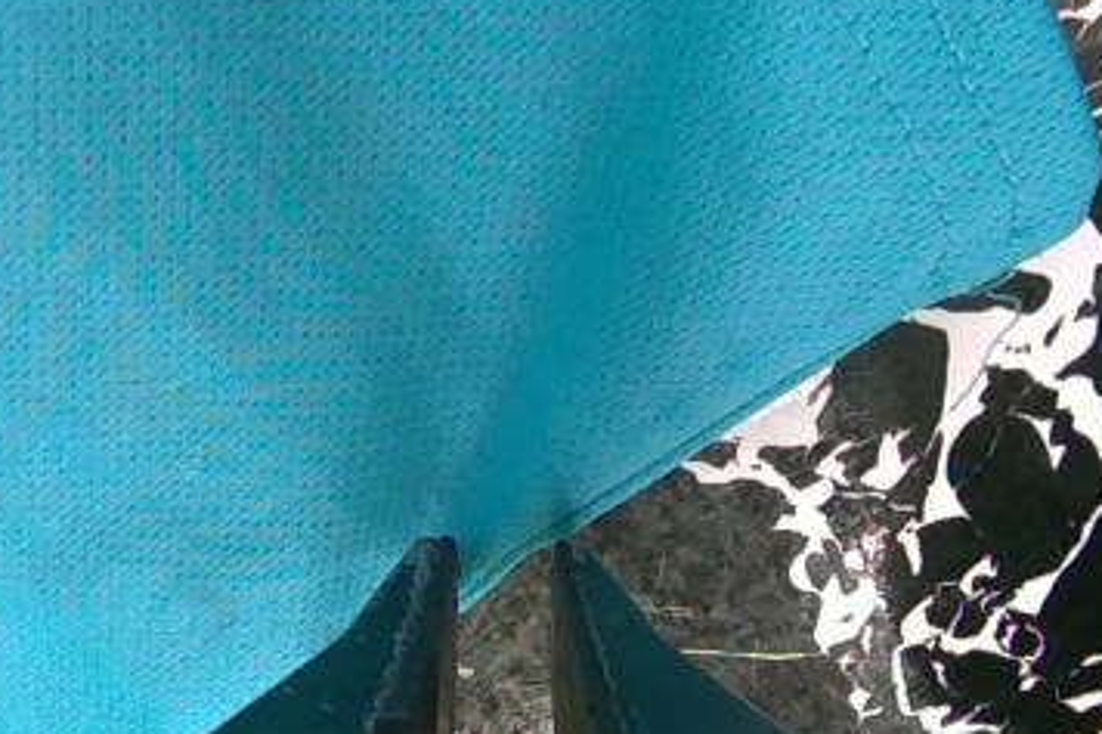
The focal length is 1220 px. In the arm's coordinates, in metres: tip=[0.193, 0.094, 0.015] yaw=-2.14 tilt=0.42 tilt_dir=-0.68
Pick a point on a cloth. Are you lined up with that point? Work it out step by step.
Cloth: at (147, 140)
Going straight down, the gripper lands at: (498, 554)
Error right in the picture ≈ -0.036 m
Error up in the picture ≈ 0.054 m
Picture right, in the arm's axes = (cos(yaw), sin(yaw)) = (cos(-2.14), sin(-2.14)) = (-0.539, -0.842)
Picture up, in the arm's axes = (-sin(yaw), cos(yaw)) = (0.842, -0.539)
Move = error right × picture right + error up × picture up = -0.036 × (-0.539, -0.842) + 0.054 × (0.842, -0.539) = (0.065, 0.001) m
New position = tip + move = (0.193, 0.094) + (0.065, 0.001) = (0.258, 0.095) m
Length of the move = √(0.065² + 0.001²) = 0.065 m
Lined up (within 0.02 m)? 0.065 ≥ 0.02, so no
